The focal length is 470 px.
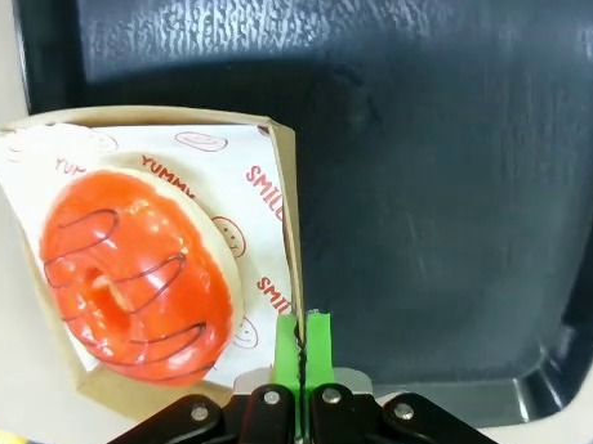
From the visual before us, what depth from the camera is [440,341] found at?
0.832 feet

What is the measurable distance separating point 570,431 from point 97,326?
1.165 ft

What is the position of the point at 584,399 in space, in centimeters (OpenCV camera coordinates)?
(21.6, 13.4, 28.7)

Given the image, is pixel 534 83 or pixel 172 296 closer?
pixel 172 296

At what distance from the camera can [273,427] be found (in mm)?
91

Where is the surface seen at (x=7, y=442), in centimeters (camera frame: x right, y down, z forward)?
(-45.2, 34.7, 57.6)

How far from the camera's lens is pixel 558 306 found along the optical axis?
23.9 centimetres

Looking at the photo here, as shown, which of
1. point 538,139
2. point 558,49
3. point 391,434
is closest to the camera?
point 391,434

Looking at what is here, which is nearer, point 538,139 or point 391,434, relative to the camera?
point 391,434

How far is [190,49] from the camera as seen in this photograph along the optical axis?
0.183 metres

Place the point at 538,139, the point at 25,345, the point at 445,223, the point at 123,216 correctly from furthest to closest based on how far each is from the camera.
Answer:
the point at 25,345 → the point at 445,223 → the point at 538,139 → the point at 123,216

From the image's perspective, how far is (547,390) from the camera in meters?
0.255

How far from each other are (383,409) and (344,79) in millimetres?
135

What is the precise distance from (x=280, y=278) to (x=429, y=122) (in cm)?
9.5

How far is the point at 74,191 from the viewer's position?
0.150m

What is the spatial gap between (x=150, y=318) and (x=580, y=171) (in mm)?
203

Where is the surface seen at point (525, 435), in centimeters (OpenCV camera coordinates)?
(17.8, 16.7, 30.8)

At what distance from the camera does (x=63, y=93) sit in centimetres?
18.7

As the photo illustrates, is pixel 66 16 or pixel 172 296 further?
pixel 66 16

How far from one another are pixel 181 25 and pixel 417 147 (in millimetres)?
114

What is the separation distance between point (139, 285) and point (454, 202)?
0.472ft

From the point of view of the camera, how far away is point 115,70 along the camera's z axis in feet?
0.619

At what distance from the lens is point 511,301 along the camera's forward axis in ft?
0.781
